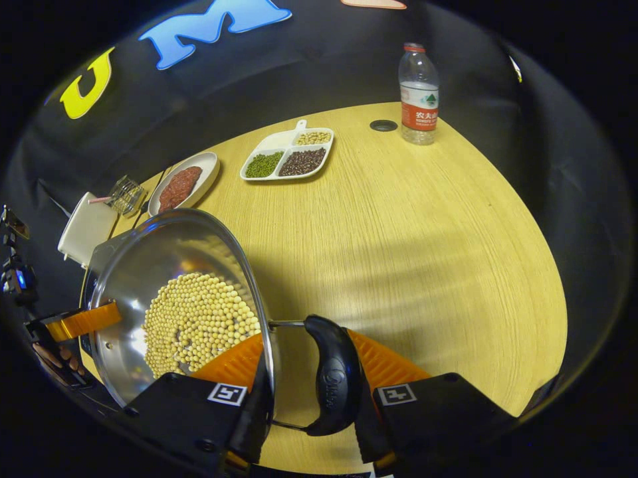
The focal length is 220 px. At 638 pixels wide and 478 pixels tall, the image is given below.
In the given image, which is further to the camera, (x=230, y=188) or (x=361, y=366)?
(x=230, y=188)

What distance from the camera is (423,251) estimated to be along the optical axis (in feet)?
0.690

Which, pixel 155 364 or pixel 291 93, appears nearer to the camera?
pixel 155 364

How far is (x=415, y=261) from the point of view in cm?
20.7

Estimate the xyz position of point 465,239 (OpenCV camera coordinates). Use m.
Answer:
(0.168, -0.001, 0.203)

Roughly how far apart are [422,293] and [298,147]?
32.0 centimetres

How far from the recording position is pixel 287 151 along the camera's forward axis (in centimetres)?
34.4

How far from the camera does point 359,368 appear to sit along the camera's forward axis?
0.269ft

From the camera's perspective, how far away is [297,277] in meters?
0.231

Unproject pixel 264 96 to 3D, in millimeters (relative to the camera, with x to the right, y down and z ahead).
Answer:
(-130, -404, 406)

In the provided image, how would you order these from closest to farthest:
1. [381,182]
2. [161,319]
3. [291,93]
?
1. [161,319]
2. [381,182]
3. [291,93]

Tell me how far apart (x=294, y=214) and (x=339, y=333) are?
8.35 inches

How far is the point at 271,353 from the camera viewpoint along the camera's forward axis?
3.45 inches

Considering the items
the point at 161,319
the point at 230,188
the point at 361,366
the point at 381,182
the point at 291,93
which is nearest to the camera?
the point at 361,366

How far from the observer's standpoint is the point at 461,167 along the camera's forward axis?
0.849ft

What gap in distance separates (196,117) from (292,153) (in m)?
0.357

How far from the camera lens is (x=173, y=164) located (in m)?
0.532

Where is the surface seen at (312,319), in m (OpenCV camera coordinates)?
(-0.003, 0.048, 0.105)

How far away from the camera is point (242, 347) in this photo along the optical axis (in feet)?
0.334

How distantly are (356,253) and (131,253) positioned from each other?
26.3cm

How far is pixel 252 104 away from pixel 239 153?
0.163 metres

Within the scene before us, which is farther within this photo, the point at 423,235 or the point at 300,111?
the point at 300,111

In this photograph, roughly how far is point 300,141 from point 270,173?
103 millimetres
